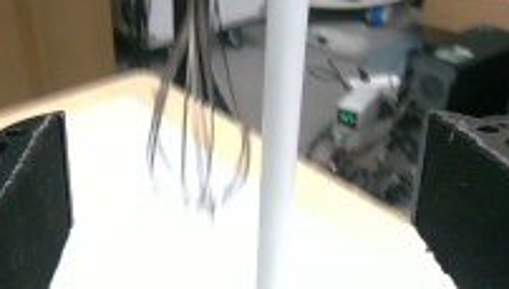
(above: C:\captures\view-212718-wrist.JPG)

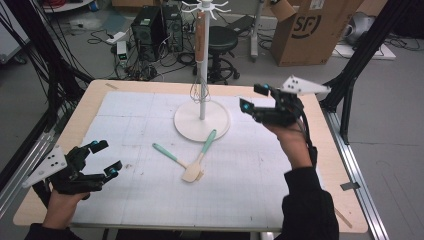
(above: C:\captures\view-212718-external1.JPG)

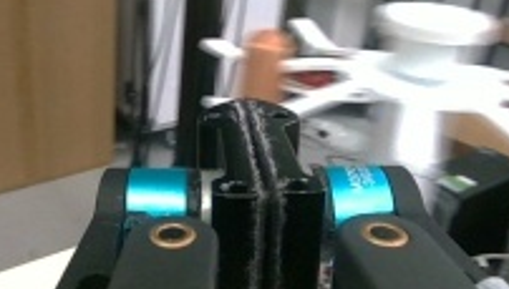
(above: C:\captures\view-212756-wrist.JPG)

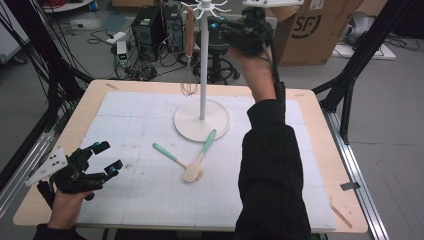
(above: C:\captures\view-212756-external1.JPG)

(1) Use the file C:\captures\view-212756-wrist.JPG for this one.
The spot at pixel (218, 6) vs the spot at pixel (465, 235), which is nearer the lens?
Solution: spot at pixel (218, 6)
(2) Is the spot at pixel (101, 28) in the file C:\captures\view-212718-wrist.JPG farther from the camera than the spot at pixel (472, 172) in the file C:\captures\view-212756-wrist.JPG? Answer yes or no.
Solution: yes
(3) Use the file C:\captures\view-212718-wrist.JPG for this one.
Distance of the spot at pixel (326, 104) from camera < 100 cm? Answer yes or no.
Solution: no
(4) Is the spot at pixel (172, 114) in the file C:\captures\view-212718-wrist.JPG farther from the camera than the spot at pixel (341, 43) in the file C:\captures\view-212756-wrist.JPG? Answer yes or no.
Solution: no
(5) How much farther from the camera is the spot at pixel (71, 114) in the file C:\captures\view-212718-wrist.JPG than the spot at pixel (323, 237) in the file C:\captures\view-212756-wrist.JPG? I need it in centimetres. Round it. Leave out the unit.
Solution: 62
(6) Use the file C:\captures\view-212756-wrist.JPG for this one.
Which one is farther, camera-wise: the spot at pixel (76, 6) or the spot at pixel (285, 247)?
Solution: spot at pixel (76, 6)
